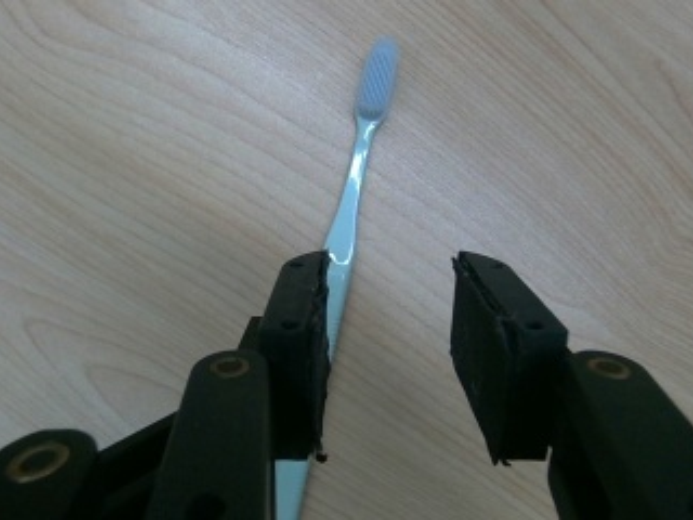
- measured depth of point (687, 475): 4.9 cm.
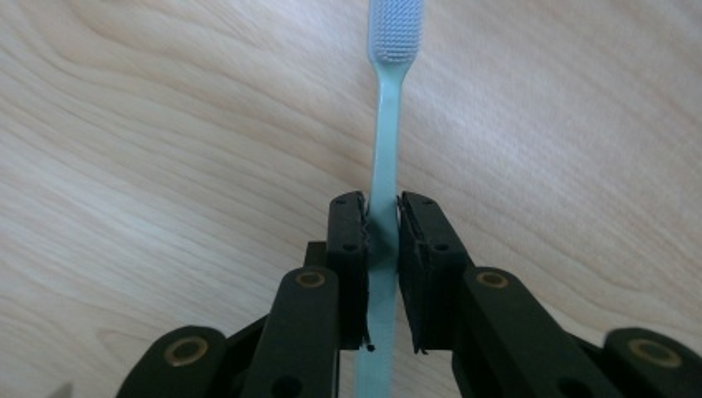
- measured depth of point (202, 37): 12.4 cm.
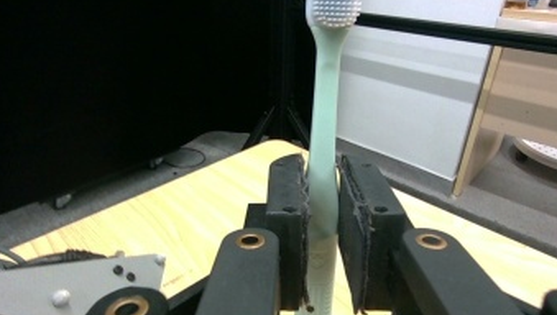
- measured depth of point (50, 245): 36.1 cm.
